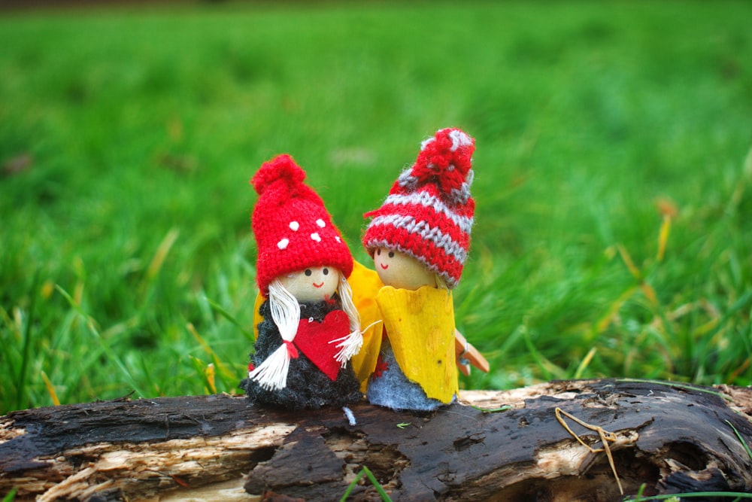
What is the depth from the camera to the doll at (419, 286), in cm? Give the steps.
Opposite edges: (423, 142), (439, 408)
Actual size across the view: about 9.9 cm
Size in the image = sqrt((439 - 423)^2 + (408 - 142)^2) = 266 px
Focal length: about 1350 px
Depth = focal length * actual size / size in the image = 1350 * 9.9 / 266 = 50.2 cm
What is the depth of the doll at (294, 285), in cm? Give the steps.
Opposite edges: (288, 154), (276, 405)
Actual size across the view: about 9.3 cm
Size in the image = sqrt((288 - 276)^2 + (405 - 154)^2) = 251 px
Depth = focal length * actual size / size in the image = 1350 * 9.3 / 251 = 50.0 cm
